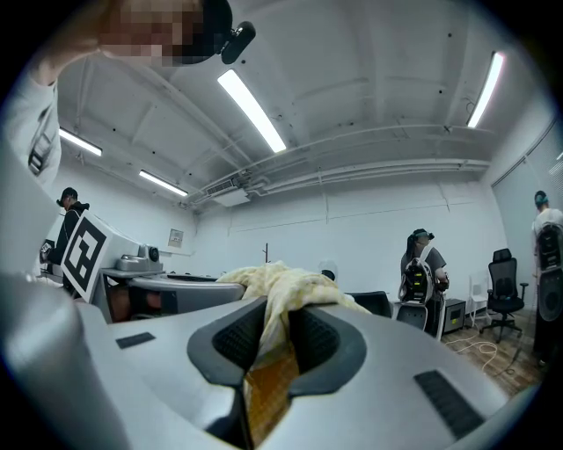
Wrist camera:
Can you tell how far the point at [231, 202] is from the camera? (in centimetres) 322.1
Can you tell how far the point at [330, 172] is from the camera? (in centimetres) 200.5
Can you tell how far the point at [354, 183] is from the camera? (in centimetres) 233.8
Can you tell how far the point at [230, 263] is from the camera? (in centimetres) 312.6
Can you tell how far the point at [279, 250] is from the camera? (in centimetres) 265.5
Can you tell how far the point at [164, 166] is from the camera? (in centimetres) 233.6
